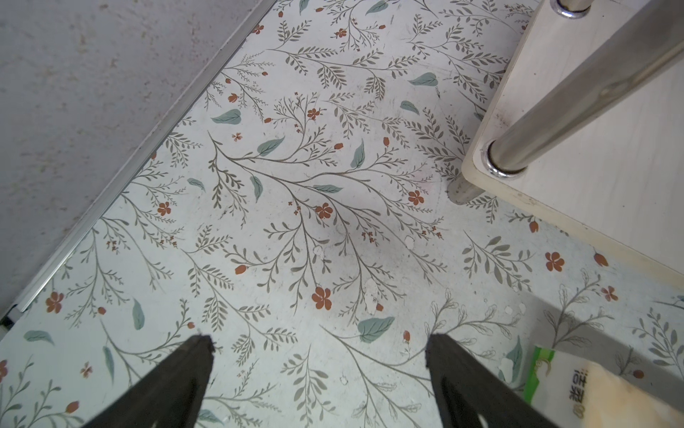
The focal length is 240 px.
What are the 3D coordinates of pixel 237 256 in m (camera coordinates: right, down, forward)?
(-0.081, 0.039, 0.223)

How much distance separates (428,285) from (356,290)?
0.06m

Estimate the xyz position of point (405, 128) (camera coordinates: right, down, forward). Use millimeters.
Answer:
(84, -82, 252)

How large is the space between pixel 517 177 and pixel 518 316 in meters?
0.11

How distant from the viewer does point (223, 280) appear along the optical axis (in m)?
0.22

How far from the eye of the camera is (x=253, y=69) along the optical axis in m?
0.28

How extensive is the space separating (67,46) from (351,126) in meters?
0.27

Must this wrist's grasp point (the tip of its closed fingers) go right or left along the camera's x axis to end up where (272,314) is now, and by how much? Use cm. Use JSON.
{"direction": "left", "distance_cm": 4.6}

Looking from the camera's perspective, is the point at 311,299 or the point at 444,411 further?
the point at 311,299

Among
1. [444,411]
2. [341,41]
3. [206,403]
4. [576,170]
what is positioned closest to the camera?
[444,411]

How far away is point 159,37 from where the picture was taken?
280mm

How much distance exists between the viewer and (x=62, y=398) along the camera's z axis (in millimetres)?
198

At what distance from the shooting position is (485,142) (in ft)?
0.58

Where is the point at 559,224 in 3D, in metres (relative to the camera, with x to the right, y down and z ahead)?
(0.160, 0.008, 0.163)

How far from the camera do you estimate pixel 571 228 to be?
0.16 meters

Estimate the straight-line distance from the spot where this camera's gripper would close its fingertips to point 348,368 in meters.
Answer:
0.12

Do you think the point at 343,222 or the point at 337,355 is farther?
the point at 343,222

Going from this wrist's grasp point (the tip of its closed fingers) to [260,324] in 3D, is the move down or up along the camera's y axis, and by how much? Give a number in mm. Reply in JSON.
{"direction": "down", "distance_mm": 40}

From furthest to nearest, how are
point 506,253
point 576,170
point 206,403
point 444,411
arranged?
point 506,253, point 206,403, point 576,170, point 444,411

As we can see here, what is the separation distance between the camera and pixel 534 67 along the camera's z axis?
189mm

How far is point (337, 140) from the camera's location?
25.2cm

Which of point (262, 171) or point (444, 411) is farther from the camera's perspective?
point (262, 171)

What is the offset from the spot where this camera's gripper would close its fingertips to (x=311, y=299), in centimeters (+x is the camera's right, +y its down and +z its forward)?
(-1.3, 2.1, 11.4)

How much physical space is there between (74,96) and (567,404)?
467mm

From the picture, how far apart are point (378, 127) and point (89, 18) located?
292mm

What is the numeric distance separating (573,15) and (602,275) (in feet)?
0.67

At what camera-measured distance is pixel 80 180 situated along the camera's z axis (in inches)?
10.77
